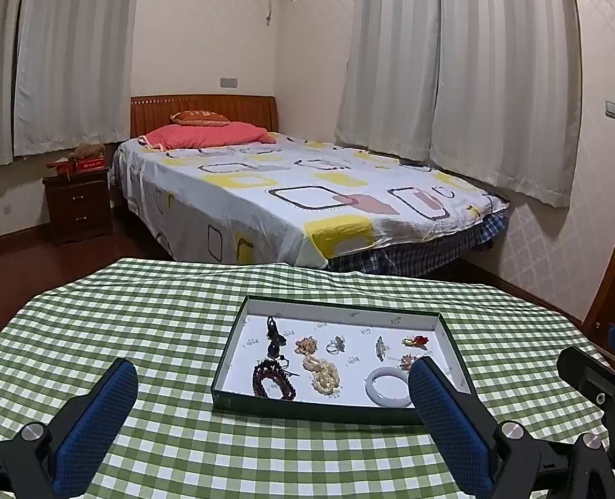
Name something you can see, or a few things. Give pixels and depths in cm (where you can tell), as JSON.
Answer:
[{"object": "bed", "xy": [301, 192], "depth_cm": 101.5}, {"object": "shallow dark green tray", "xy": [317, 412], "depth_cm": 33.8}, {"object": "dark nightstand", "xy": [79, 205], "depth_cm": 177.5}, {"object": "white jade bangle", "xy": [389, 387]}]

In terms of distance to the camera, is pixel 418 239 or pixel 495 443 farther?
pixel 418 239

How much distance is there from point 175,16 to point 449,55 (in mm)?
2061

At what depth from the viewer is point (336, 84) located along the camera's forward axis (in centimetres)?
237.4

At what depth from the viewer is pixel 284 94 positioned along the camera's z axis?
111.38 inches

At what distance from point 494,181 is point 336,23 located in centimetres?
173.6

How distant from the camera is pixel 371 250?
0.87 metres

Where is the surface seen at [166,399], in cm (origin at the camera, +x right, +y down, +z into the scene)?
(-17.0, 18.3, 34.7)

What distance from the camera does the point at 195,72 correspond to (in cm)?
236.0

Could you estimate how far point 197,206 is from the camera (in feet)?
3.59

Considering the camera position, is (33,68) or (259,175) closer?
(259,175)

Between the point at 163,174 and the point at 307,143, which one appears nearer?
the point at 163,174

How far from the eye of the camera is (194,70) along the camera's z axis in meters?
2.35

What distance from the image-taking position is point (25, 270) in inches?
56.44

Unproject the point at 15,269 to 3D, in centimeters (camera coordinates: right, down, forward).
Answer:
(-176.3, 9.3, 142.4)

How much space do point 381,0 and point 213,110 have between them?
1621 millimetres

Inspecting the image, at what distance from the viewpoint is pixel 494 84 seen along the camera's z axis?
140.2 cm

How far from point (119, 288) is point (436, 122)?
6.236ft
